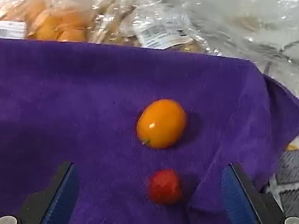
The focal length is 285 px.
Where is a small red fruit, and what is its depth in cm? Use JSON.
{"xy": [165, 187], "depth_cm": 16.1}
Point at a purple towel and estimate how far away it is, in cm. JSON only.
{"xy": [62, 103], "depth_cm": 24.2}
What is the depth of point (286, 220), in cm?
7.1
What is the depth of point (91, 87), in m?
0.254
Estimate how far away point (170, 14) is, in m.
0.265
